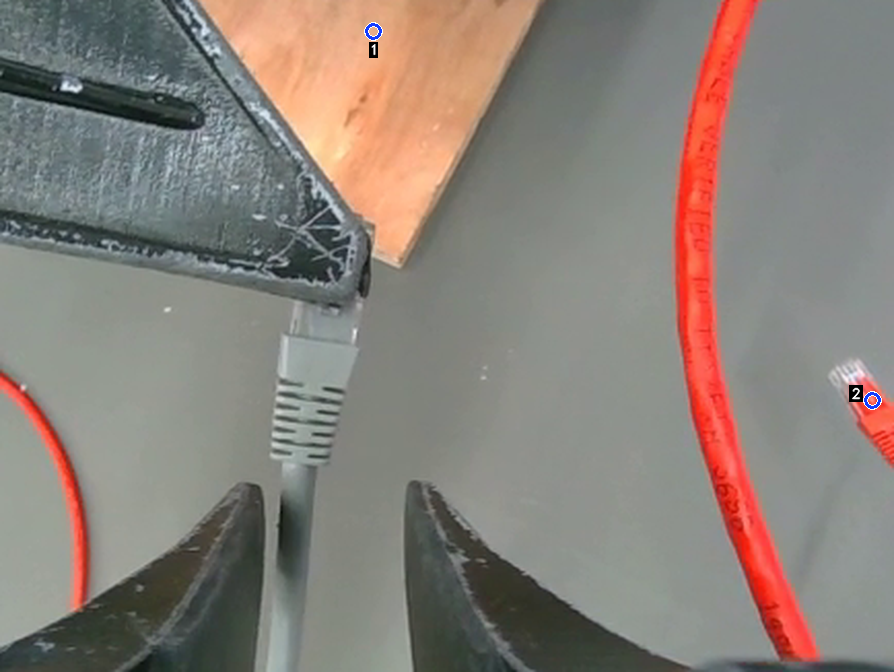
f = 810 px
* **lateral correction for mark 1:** right
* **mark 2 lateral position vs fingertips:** 8 inches right
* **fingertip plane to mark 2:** 4 inches
